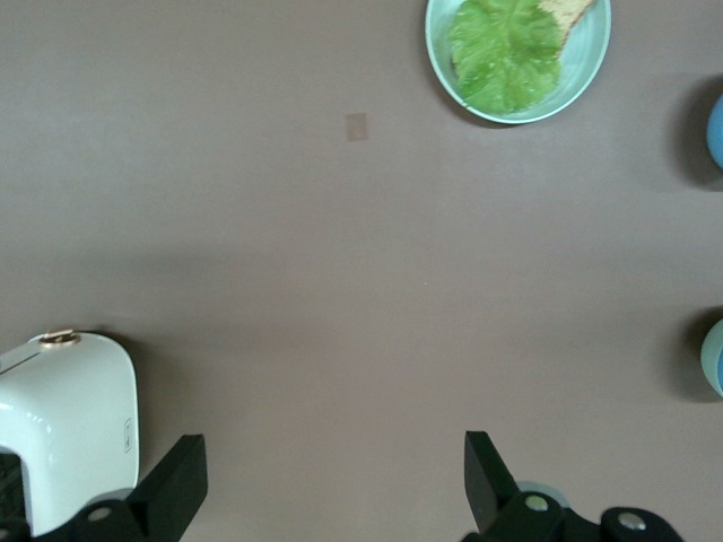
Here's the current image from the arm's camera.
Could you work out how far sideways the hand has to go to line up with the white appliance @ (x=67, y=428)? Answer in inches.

left 10.7 inches

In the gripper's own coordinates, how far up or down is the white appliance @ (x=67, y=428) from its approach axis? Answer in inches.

down 4.1 inches

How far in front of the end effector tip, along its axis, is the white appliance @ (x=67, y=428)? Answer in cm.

23.9 centimeters

